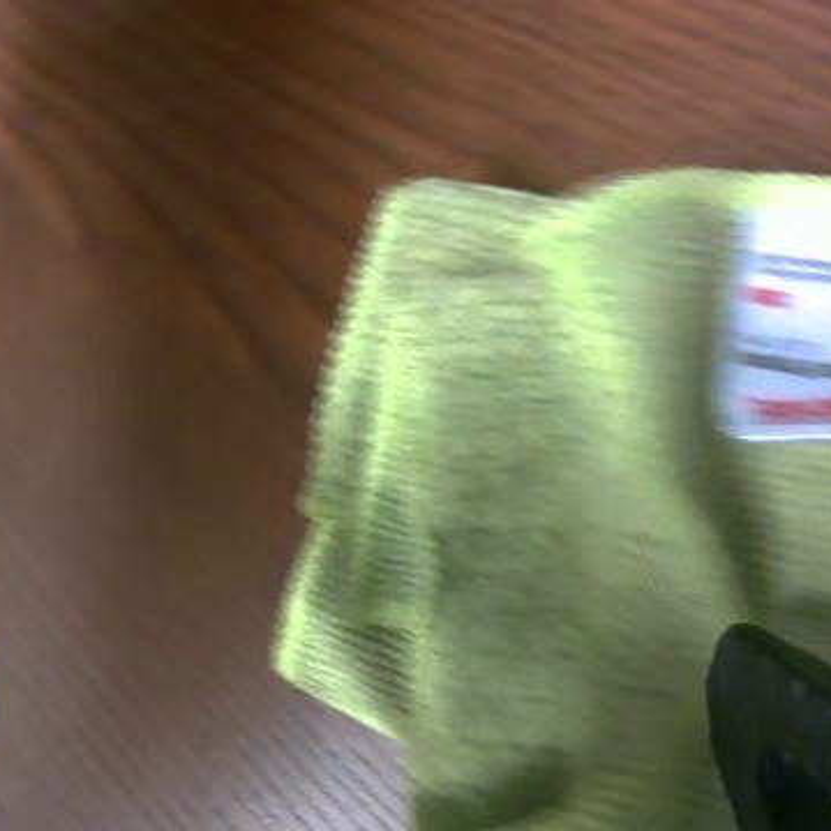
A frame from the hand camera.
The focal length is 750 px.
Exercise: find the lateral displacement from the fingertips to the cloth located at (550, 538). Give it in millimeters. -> Just about 39 millimeters right.
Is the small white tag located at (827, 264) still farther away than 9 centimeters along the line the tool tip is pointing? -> no
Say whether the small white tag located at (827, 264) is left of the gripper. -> no
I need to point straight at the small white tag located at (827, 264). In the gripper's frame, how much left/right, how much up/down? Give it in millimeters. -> It's 87 millimeters right and 40 millimeters up.
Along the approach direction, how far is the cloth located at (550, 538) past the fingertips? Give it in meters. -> About 0.041 meters along the axis.
